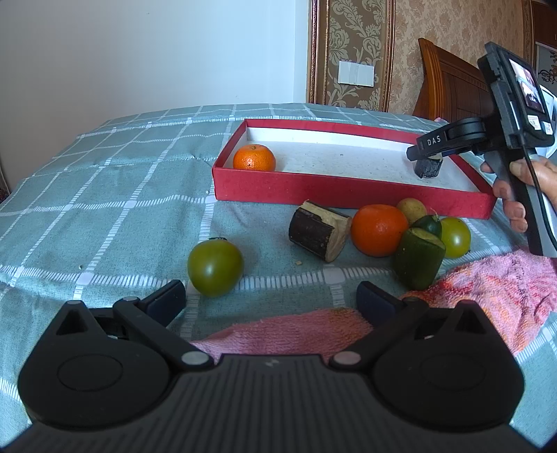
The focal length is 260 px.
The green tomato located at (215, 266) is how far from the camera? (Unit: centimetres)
13.8 centimetres

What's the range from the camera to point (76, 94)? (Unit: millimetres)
608 millimetres

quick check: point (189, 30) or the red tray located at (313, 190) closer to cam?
the red tray located at (313, 190)

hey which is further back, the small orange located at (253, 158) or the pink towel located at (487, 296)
the small orange

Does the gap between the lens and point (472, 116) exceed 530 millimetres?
yep

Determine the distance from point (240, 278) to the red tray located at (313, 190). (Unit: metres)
0.109 metres

